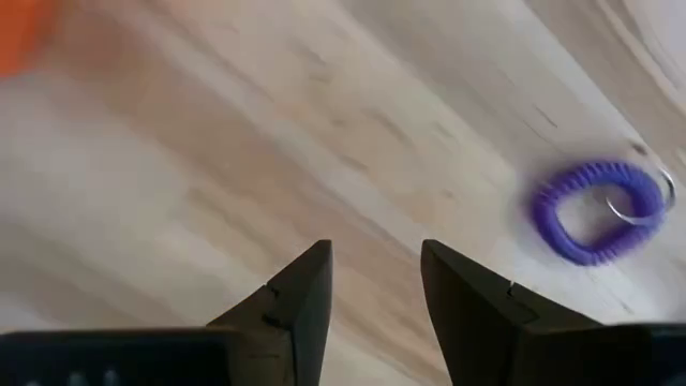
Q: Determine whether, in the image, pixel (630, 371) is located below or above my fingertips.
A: Below.
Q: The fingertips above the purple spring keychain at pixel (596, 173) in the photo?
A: No.
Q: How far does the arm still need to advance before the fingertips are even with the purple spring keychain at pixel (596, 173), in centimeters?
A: 4.4 centimeters.
